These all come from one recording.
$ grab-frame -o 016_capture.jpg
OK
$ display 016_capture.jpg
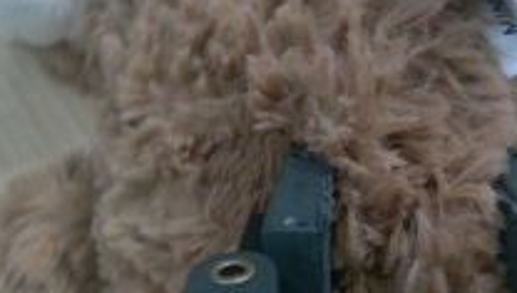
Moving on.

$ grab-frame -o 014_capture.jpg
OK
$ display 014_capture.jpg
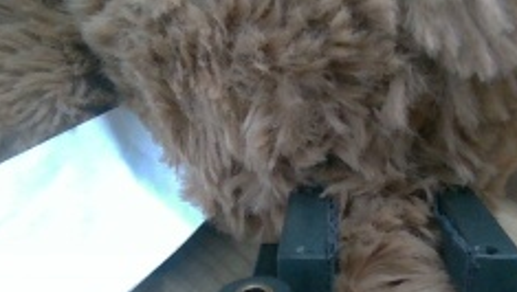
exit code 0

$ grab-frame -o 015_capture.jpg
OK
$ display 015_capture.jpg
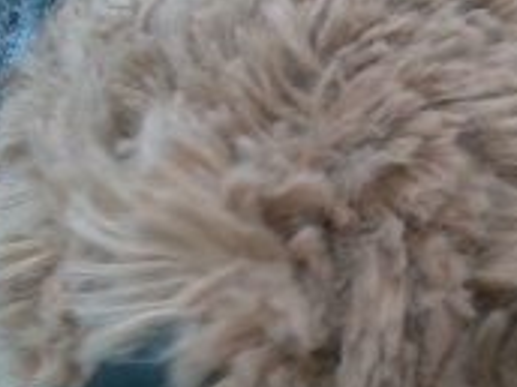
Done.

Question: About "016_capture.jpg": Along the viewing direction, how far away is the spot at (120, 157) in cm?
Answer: 10.3

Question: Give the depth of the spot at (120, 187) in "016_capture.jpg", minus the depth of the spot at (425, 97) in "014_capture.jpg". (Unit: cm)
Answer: 2.1

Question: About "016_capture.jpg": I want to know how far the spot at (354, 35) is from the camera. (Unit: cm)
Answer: 8.6

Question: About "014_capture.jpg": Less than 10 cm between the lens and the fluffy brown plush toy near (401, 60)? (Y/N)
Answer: Y

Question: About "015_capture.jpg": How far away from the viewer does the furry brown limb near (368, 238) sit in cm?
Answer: 7.1

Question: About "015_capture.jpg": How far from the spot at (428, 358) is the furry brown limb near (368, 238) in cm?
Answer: 1.4

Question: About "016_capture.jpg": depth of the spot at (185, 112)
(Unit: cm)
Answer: 9.8

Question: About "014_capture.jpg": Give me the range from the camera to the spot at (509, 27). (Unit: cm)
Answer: 7.0

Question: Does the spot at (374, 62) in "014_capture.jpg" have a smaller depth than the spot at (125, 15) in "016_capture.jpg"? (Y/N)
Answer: Y

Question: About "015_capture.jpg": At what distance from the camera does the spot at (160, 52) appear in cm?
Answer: 9.0

